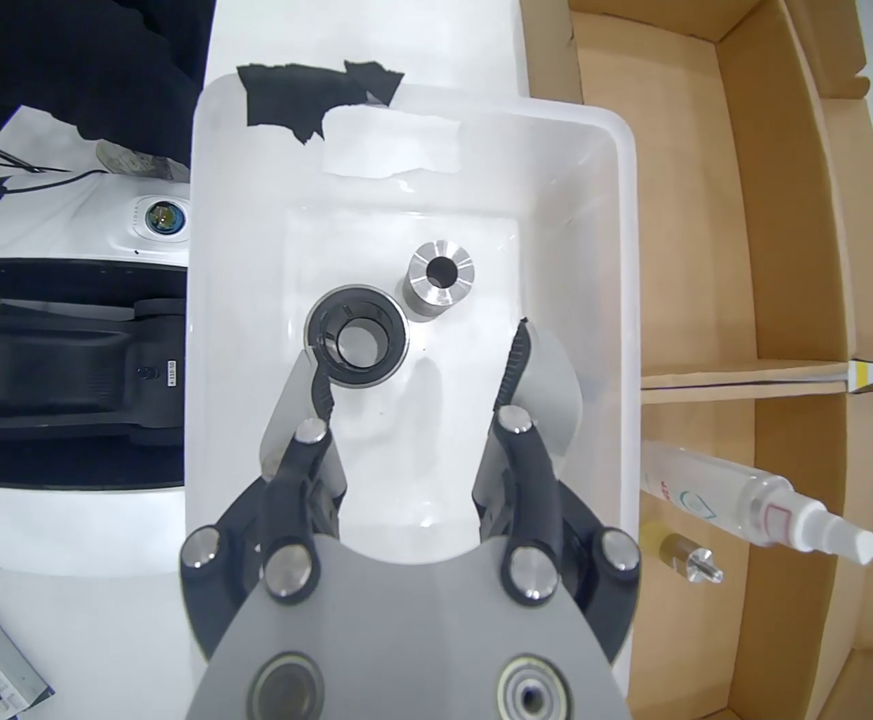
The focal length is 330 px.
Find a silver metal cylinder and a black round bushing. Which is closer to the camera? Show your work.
Silver metal cylinder: at (440, 273), depth ~ 19.3 cm
Black round bushing: at (362, 311), depth ~ 17.1 cm
Compare the depths: 17.1 < 19.3
Answer: black round bushing
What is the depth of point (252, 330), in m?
0.21
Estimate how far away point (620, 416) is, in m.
0.15
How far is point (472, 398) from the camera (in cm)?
23.8
